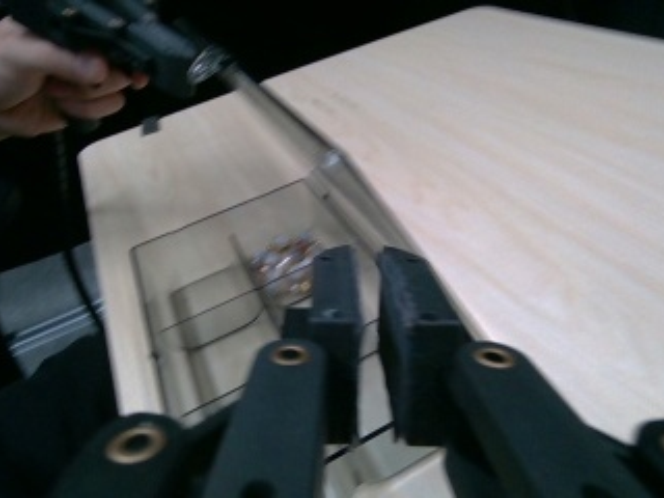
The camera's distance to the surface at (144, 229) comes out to 15 in.
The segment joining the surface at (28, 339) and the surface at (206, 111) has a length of 39 in.
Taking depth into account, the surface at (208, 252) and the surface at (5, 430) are 8 in apart.
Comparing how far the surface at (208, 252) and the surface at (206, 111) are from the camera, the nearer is the surface at (208, 252).
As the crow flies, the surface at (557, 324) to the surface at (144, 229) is 12 in.
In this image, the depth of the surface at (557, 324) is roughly 10 in.
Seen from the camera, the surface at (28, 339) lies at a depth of 46 in.
